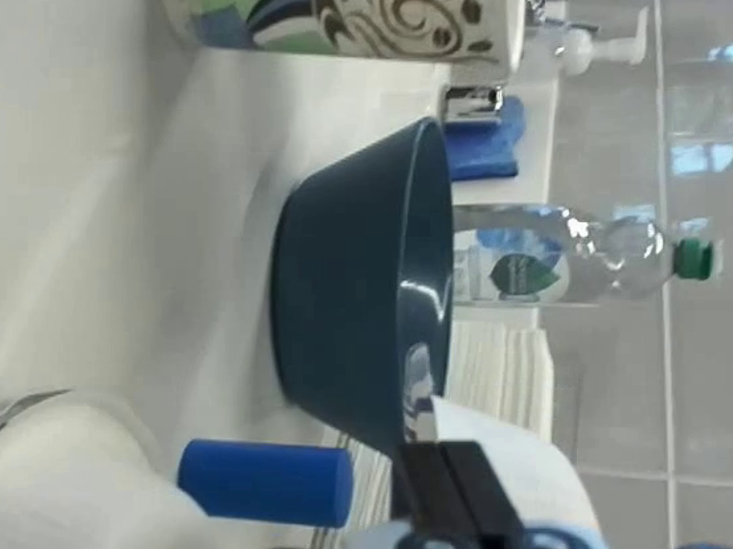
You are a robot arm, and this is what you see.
How wide does the short blue cylinder measure? A rough figure will do. -> About 1 inch
